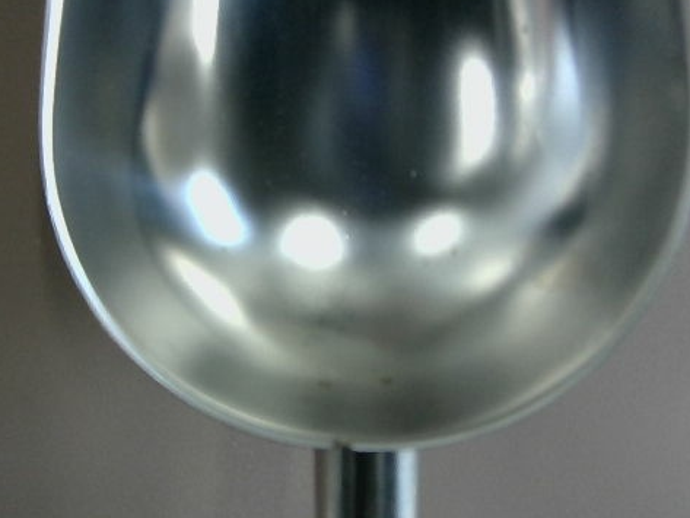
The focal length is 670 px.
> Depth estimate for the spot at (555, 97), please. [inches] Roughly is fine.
About 5 inches
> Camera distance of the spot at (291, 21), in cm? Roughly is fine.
About 13 centimeters
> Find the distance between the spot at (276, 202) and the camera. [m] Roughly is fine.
About 0.13 meters
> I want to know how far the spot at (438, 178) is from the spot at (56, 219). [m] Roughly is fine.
About 0.07 meters
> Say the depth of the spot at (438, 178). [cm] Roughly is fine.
About 13 centimeters
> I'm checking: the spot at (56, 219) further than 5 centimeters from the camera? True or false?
True
